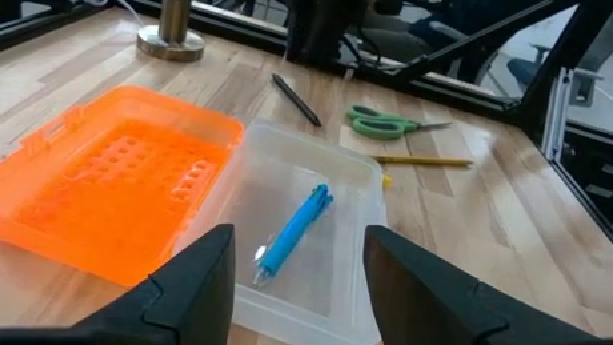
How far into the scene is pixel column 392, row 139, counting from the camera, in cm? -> Somewhere near 57.3cm.
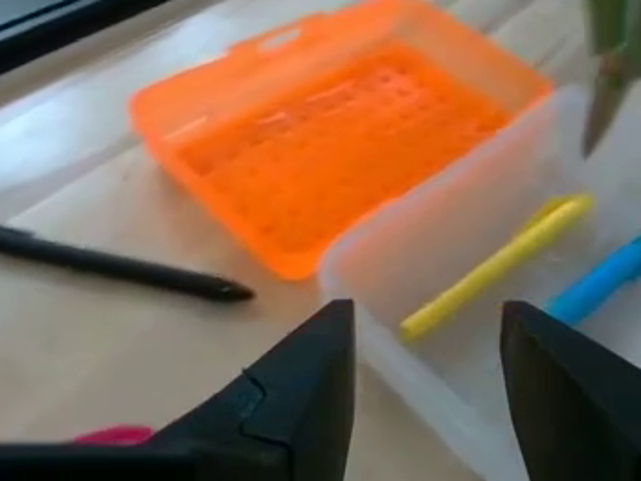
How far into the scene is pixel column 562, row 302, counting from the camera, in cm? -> Somewhere near 26.6cm.
